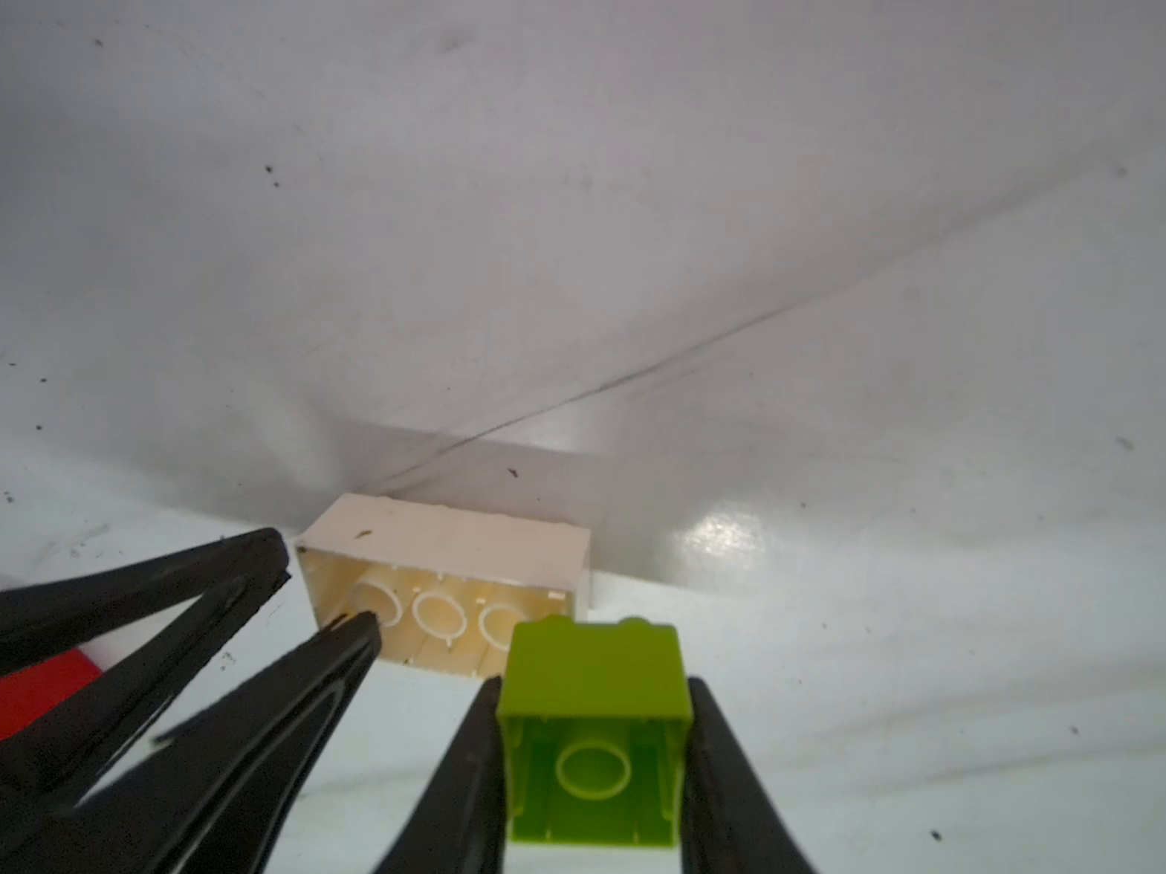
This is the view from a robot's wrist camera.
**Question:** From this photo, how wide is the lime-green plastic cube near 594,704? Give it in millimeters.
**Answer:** 30 millimeters

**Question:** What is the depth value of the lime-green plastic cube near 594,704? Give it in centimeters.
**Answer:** The depth is 8.1 centimeters.

